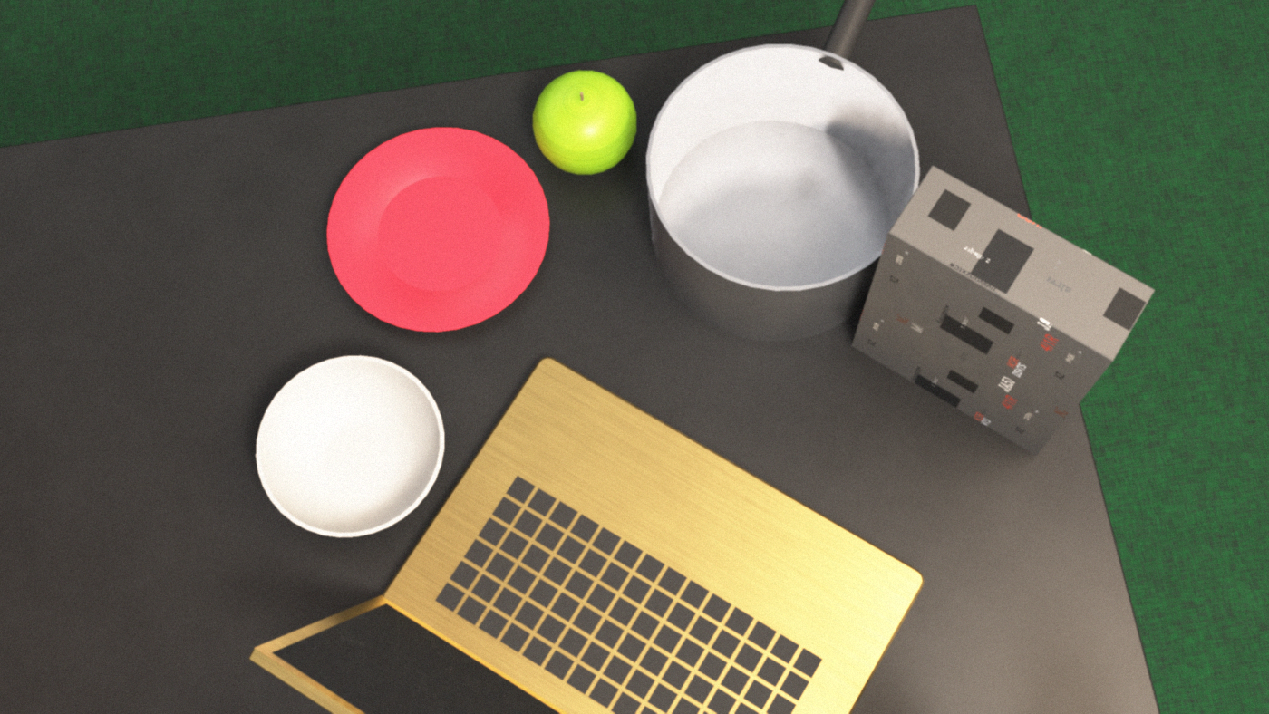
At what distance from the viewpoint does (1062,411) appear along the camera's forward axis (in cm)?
111.3

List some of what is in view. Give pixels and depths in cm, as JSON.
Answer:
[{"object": "laptop", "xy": [608, 583], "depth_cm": 117.2}, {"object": "plate", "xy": [438, 229], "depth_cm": 127.8}]

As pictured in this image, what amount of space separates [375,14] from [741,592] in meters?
1.340

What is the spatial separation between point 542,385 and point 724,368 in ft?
0.466

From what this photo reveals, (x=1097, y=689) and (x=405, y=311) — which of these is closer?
(x=1097, y=689)

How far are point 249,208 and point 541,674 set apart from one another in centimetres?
44.9

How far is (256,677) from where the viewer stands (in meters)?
1.167

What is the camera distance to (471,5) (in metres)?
2.252

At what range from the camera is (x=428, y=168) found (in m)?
1.292

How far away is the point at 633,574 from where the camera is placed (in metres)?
1.175

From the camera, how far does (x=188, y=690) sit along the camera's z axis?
1.165 meters

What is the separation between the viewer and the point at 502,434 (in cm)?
121.2

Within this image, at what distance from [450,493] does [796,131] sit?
406 millimetres

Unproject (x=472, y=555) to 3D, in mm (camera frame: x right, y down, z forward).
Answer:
(-120, 147, 1180)

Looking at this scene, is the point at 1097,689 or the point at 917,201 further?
the point at 1097,689

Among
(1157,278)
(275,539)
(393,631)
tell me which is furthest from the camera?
(1157,278)

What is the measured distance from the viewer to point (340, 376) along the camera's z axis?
47.67 inches

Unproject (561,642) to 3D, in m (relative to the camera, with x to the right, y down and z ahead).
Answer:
(-0.053, 0.208, 1.158)
